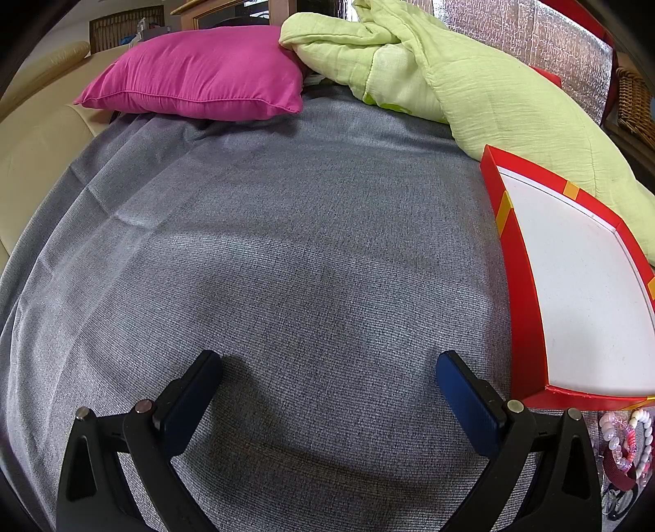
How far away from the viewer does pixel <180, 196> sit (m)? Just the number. 0.223
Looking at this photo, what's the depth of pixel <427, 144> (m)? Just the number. 0.275
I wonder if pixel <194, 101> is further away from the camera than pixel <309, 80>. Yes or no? no
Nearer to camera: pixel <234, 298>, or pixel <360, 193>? pixel <234, 298>
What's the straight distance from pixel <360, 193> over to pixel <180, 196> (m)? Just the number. 0.186
